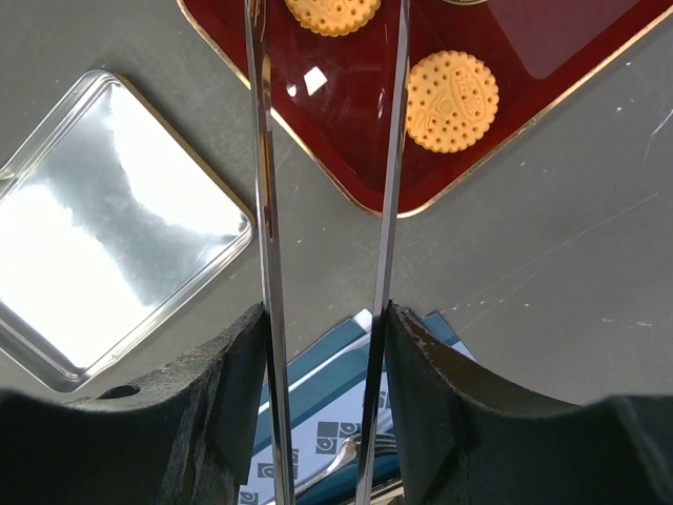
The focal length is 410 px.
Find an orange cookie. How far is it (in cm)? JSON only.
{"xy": [452, 107], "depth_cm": 20.0}
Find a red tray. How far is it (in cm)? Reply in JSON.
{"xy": [541, 46], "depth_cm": 19.8}
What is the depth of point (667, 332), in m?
0.256
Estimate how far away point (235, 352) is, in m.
0.098
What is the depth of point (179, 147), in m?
0.225
